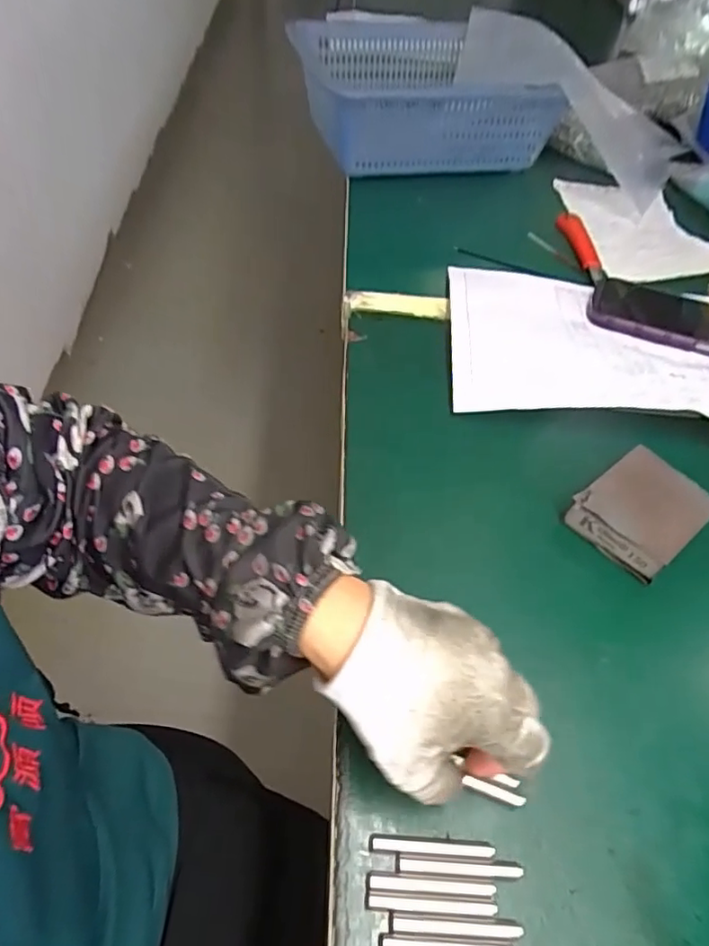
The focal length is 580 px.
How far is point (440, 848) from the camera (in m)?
0.274
